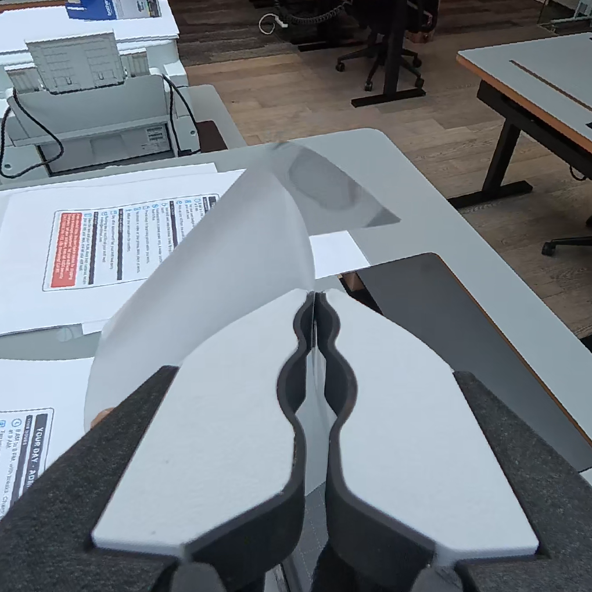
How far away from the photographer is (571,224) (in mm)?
2448

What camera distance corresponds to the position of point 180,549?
0.203ft

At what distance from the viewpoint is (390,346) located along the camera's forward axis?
0.102 metres

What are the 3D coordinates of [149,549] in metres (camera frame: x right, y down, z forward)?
(-0.019, 0.034, 0.062)

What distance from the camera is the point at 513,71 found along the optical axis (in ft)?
6.226

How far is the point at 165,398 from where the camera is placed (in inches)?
3.47

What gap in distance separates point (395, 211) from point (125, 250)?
305 millimetres

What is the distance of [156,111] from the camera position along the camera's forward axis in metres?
1.277

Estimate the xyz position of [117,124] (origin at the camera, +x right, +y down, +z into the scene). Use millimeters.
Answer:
(-455, -437, 1266)

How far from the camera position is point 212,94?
174.1 centimetres

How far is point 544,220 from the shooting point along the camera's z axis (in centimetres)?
247.2

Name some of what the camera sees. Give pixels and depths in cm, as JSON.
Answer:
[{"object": "sheet", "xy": [238, 268], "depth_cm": 15.0}, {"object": "black panel", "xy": [455, 341], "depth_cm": 41.7}, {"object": "white printer", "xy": [75, 93], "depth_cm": 113.8}, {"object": "grey desk", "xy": [425, 190], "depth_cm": 58.5}]
